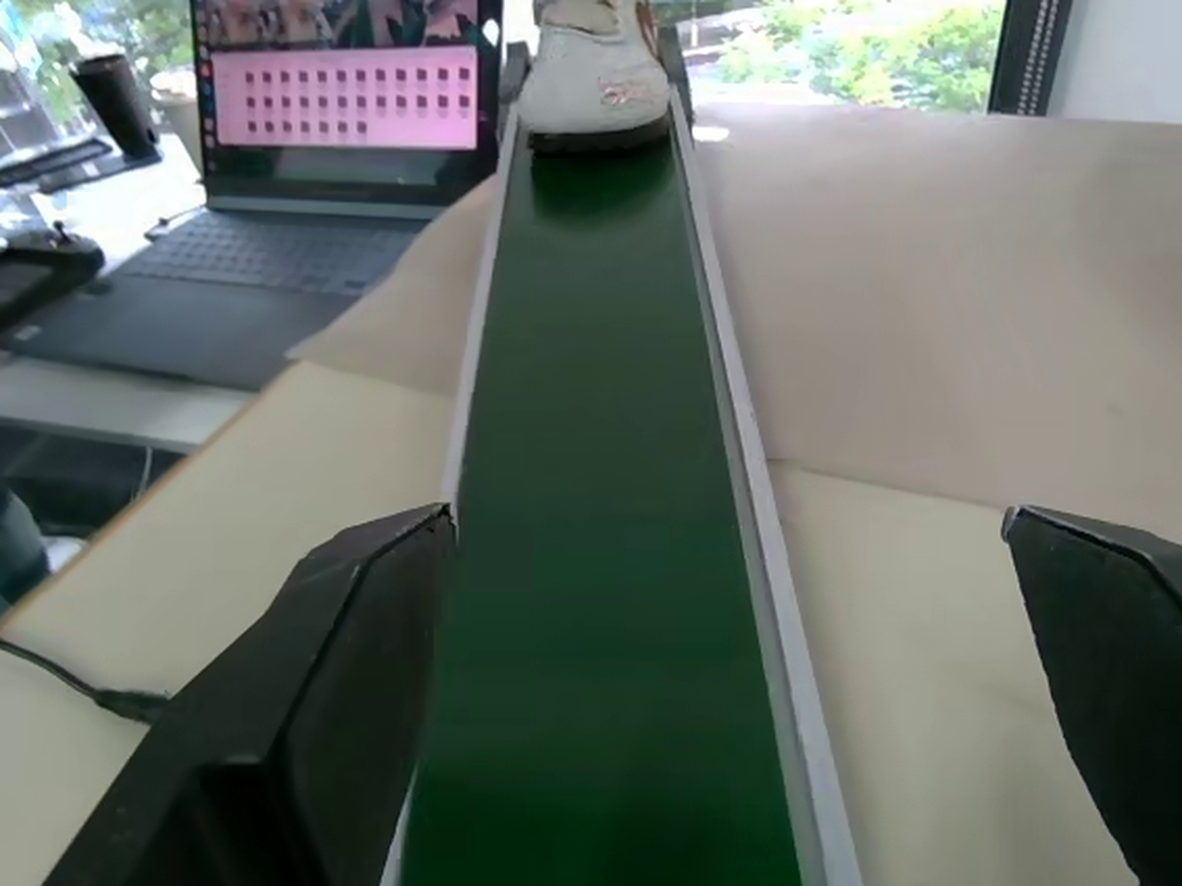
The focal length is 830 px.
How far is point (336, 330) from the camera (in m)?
0.413
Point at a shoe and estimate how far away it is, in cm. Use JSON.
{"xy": [599, 69], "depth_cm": 40.4}
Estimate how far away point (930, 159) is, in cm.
49.8
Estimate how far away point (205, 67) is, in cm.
73.3
